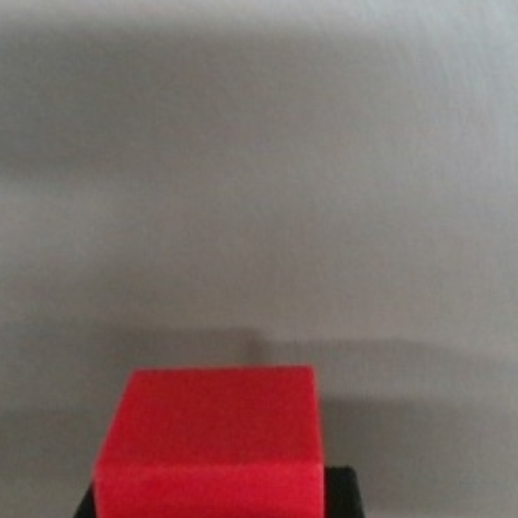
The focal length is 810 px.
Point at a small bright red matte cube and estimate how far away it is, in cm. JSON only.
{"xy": [212, 464], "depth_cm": 12.1}
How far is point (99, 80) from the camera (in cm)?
16.9
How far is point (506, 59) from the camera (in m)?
0.17
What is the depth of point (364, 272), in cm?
17.6
